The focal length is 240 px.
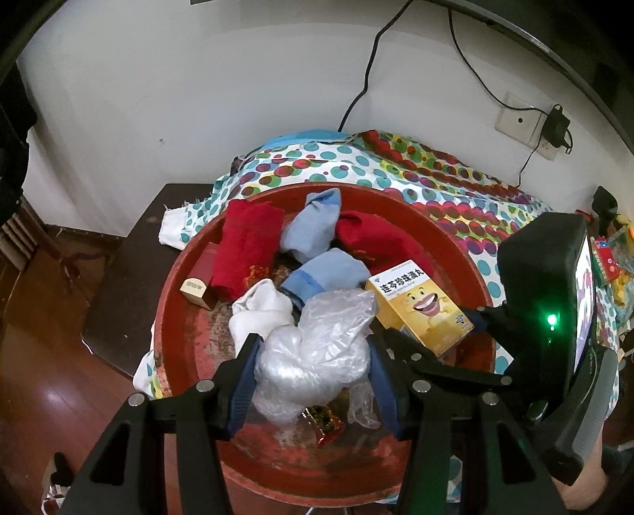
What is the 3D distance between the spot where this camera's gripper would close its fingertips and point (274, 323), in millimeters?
56

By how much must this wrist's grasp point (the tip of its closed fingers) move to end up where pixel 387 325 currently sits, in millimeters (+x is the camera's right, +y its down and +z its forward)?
(60, 7, 55)

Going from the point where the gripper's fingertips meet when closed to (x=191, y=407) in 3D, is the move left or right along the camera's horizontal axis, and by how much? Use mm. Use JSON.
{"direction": "left", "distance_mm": 39}

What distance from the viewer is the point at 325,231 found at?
229 mm

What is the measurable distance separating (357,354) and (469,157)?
18.46 inches

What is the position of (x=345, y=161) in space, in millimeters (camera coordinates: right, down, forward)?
(48, -167, 332)

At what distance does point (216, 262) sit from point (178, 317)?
2.68 inches

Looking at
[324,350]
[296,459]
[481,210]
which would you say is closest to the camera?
[324,350]

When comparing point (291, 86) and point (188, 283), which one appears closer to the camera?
point (188, 283)

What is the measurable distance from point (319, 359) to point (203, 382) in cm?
4.7

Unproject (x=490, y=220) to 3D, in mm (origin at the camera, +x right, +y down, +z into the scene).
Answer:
(289, -86, 313)

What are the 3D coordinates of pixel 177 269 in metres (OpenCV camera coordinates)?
(-0.131, -0.004, 0.210)

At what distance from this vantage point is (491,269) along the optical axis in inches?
10.41

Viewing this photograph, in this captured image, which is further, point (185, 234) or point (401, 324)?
point (185, 234)

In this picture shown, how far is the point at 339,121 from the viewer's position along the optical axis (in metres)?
0.380

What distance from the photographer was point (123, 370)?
31.4 cm

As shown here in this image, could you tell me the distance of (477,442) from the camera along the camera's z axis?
0.156 ft

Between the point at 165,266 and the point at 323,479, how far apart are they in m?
0.456

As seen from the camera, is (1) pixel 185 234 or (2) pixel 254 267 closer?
(2) pixel 254 267

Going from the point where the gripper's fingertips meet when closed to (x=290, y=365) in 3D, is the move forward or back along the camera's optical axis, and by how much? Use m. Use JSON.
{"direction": "back", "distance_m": 0.035}

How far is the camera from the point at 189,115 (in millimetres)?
402

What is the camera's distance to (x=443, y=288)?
247mm

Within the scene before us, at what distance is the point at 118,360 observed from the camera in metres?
0.321

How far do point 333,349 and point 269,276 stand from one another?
0.140m

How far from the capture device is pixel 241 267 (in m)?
0.203

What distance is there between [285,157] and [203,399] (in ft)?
1.138

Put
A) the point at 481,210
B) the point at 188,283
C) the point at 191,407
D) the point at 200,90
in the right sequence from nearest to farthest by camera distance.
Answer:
the point at 191,407 → the point at 188,283 → the point at 481,210 → the point at 200,90
